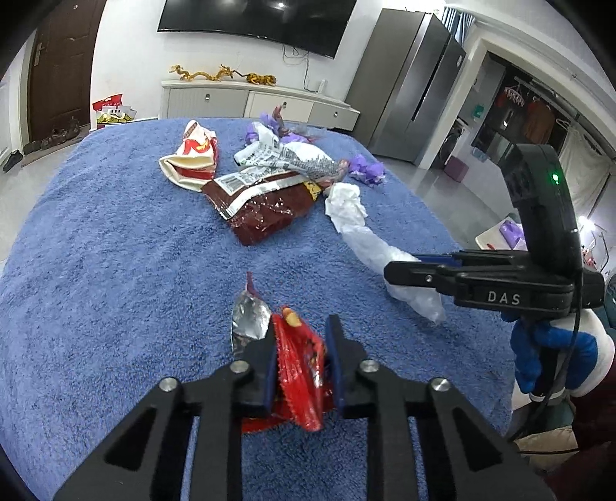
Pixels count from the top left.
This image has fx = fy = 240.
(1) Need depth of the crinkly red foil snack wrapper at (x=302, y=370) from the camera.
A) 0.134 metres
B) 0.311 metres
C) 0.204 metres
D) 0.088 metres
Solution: D
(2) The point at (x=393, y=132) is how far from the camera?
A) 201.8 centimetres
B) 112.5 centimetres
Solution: A
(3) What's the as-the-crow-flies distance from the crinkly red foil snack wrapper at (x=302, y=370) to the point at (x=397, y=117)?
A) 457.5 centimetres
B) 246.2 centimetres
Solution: B
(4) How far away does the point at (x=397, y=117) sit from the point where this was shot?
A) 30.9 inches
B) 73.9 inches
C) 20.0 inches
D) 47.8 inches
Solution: B
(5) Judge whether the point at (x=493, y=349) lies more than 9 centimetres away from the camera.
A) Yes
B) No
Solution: A
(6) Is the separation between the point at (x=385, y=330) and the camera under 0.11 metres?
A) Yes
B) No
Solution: B
